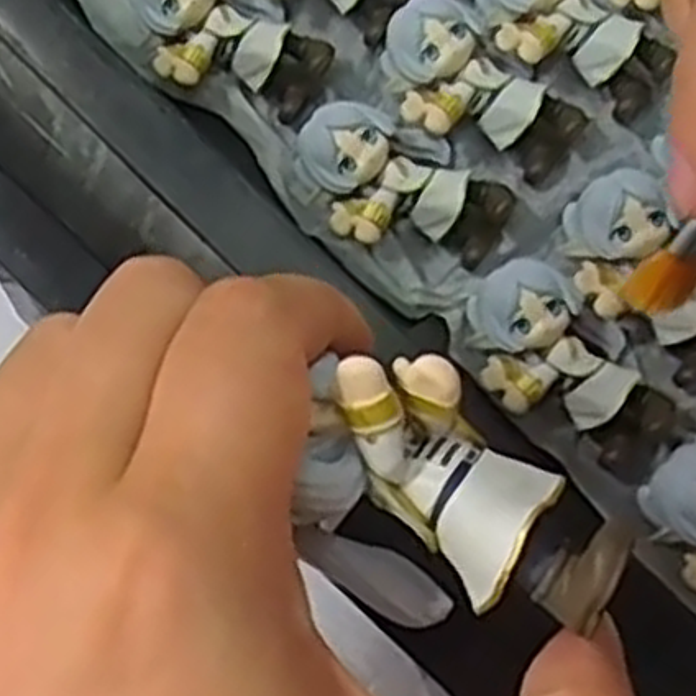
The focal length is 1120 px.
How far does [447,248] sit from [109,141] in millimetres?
120

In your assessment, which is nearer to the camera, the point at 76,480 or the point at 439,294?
the point at 76,480

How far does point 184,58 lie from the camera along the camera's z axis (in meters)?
0.323

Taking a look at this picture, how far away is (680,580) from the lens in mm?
316

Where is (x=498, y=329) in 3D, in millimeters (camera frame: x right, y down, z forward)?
(42, -5, 314)

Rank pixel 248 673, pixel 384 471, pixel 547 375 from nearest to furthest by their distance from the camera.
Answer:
1. pixel 248 673
2. pixel 384 471
3. pixel 547 375

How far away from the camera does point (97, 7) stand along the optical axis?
343mm

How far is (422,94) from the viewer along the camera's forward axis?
328mm

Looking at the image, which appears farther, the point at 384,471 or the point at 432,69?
the point at 432,69

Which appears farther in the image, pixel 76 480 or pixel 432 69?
pixel 432 69

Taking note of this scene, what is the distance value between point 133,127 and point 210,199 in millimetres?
25

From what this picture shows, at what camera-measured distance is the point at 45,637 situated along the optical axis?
0.463 ft

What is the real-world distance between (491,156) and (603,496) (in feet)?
0.345

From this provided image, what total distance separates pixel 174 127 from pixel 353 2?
4.16 inches

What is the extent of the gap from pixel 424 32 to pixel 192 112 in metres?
0.075

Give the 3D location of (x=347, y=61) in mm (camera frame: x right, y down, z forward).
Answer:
(0, -89, 344)

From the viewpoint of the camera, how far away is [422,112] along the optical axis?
1.060ft

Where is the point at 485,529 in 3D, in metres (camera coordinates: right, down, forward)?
(0.019, 0.025, 0.161)

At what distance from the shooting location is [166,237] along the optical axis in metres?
0.251

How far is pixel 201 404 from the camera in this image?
0.147 meters

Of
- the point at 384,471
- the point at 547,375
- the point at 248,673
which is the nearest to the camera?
the point at 248,673

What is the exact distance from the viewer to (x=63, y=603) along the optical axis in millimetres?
141

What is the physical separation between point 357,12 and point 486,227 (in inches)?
3.15
